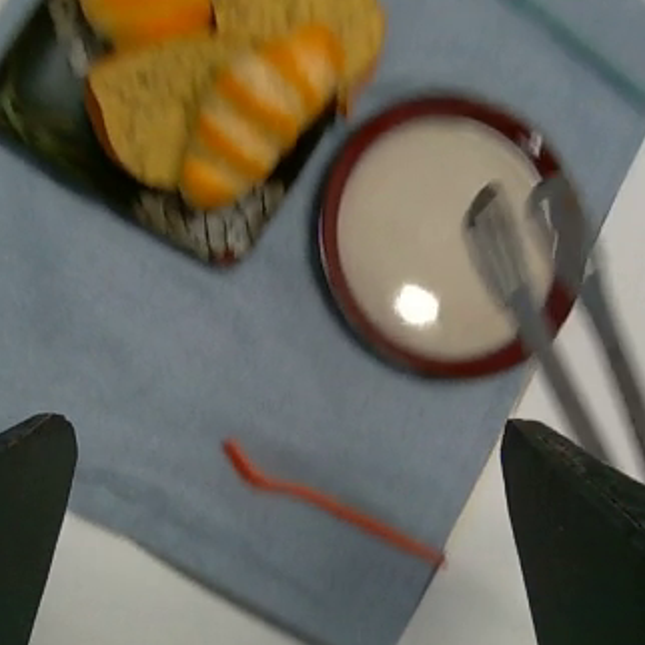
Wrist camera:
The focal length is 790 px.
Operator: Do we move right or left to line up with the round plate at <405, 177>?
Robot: Right.
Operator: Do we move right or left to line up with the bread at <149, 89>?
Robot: Left.
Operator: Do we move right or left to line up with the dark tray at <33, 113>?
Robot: Left.
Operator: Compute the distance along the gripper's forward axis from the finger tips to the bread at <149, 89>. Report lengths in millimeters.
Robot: 329 millimeters.
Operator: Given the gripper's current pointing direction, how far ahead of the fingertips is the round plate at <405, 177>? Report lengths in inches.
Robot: 14.2 inches.
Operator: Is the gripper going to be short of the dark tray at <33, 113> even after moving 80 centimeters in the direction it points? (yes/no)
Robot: No.
